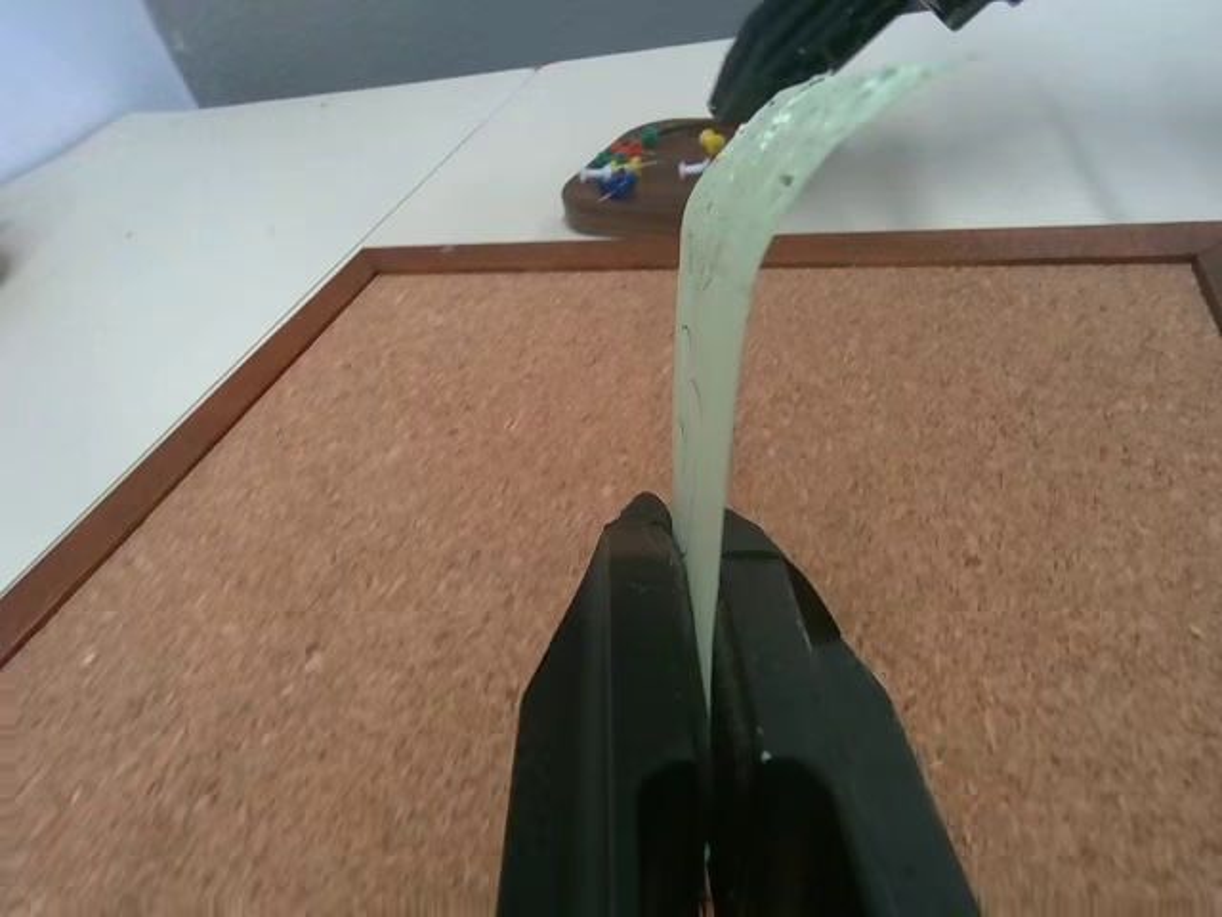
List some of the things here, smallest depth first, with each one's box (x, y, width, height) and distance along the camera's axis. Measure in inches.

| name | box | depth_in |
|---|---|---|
| cork board | [0, 262, 1222, 651] | 5.9 |
| brown wooden tray | [561, 118, 172, 121] | 11.3 |
| colorful push pin | [600, 170, 38, 31] | 11.8 |

